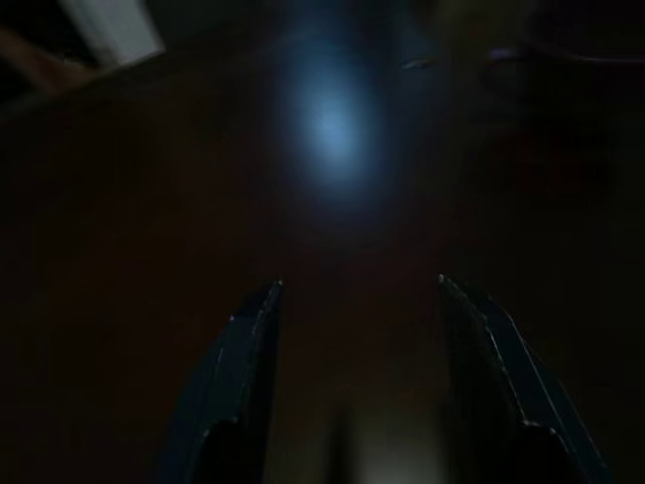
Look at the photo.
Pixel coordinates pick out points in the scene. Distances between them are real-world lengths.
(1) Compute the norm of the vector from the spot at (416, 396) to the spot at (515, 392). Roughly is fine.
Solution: 4 inches
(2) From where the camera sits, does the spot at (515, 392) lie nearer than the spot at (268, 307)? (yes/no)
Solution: yes
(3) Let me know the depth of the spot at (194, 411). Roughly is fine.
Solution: 3 inches
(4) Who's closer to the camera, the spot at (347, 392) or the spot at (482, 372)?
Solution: the spot at (482, 372)
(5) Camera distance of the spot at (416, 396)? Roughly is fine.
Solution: 6 inches
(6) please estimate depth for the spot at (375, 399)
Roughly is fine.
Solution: 6 inches
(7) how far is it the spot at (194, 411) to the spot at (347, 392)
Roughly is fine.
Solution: 4 inches
